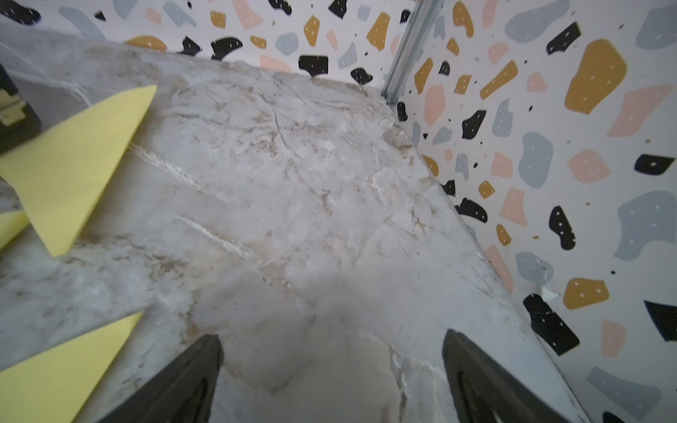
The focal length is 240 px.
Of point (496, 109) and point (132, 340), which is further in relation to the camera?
point (496, 109)

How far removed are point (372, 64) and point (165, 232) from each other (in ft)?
1.47

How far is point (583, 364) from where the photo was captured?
0.24 meters

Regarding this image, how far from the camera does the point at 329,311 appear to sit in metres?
0.18

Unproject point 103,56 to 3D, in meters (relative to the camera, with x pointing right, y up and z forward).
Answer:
(-0.285, 0.178, 0.293)

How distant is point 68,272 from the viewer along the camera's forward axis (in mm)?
153

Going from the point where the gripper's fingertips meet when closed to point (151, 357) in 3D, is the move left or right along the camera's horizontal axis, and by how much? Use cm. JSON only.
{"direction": "left", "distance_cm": 10.8}

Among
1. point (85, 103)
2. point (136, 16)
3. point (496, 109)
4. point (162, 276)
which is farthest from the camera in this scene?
point (136, 16)

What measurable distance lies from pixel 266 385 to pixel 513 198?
32.9 cm

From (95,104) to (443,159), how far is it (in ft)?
1.51

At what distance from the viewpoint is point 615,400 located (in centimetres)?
21.1

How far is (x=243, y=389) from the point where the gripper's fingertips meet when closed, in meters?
0.09

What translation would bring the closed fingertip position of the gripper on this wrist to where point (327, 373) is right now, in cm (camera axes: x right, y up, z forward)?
(-0.5, -5.1, 6.2)

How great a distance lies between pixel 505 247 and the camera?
1.014 feet

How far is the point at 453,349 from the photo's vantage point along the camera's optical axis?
9.3 centimetres

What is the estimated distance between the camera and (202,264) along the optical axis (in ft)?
0.58

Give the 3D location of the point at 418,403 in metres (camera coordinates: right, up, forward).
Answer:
(0.058, -0.123, 0.161)

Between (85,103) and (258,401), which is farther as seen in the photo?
(85,103)

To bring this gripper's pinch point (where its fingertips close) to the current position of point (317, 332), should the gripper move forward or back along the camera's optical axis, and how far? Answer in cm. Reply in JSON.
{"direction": "forward", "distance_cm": 7.6}

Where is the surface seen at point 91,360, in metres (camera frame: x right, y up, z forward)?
(-0.128, -0.074, 0.125)

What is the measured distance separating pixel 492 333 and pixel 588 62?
264 mm

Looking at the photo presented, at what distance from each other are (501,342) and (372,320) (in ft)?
0.40

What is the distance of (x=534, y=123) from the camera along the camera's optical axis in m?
0.28

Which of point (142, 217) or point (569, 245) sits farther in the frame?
point (569, 245)

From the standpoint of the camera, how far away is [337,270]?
0.20 m

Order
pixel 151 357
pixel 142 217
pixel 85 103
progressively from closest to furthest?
pixel 151 357
pixel 142 217
pixel 85 103

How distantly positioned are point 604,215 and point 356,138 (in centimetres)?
27.0
